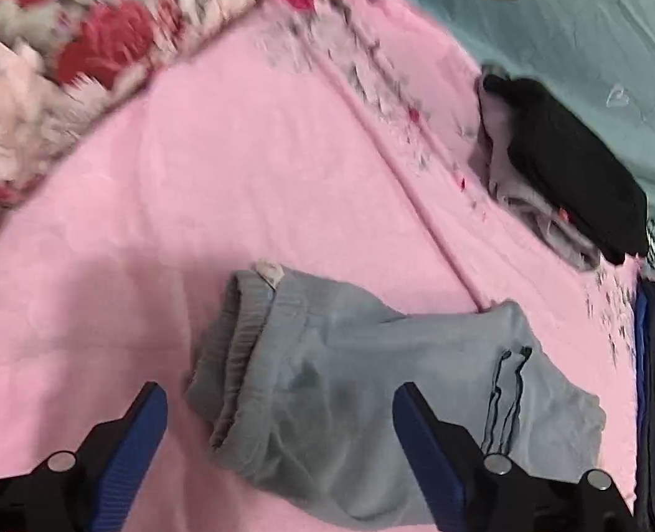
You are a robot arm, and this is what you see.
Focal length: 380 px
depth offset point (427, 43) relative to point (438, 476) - 37.7 cm
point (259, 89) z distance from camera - 29.1 cm
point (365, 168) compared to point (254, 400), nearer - point (254, 400)
